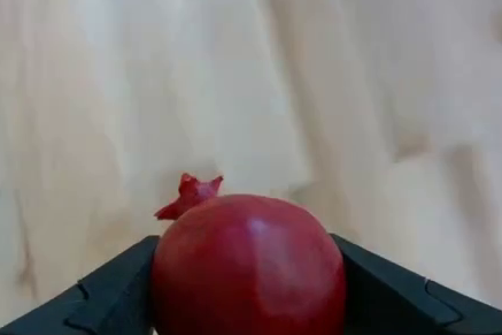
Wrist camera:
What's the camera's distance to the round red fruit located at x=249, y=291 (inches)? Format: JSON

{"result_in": 3.0}

